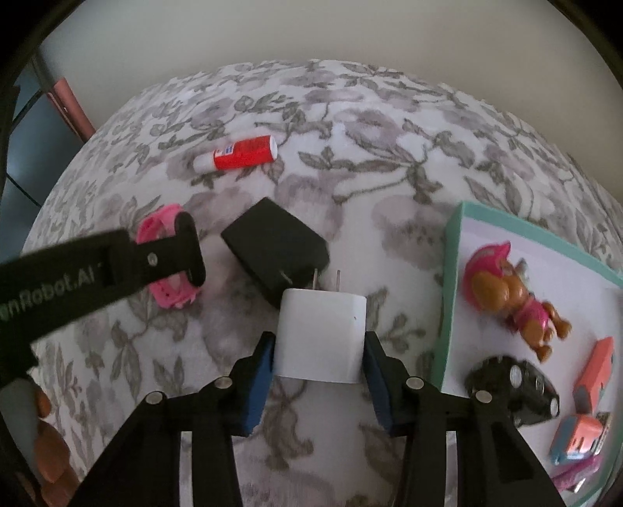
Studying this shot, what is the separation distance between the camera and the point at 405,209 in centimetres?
15.2

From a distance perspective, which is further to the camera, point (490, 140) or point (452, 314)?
point (490, 140)

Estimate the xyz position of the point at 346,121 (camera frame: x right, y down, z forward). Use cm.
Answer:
(2.9, -14.4, 19.2)

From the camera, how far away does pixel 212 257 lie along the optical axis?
0.152 m

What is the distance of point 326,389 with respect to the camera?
0.117m

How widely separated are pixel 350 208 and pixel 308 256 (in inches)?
2.35

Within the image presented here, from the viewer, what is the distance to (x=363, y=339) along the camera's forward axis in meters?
0.103

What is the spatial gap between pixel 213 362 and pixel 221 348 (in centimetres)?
1.0

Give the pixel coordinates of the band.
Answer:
(168, 288)

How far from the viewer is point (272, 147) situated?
0.169 m

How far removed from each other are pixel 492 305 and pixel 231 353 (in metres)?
0.143

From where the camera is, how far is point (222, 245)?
0.155m

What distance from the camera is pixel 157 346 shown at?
5.20 inches

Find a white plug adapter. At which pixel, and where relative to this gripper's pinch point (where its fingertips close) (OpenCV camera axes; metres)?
[321,337], offset (0.001, -0.010, -0.031)

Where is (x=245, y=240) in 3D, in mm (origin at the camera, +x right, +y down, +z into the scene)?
(-38, -19, 124)

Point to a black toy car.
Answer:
(513,385)

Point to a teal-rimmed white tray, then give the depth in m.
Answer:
(451,281), 0.109 m

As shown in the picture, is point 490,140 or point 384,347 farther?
point 490,140

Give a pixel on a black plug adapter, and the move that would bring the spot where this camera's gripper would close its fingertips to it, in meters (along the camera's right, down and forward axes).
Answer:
(274, 249), offset (-0.022, -0.049, -0.010)

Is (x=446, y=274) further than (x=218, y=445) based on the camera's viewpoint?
Yes

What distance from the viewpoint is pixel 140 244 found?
7.9 centimetres

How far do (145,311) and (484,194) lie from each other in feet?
0.908
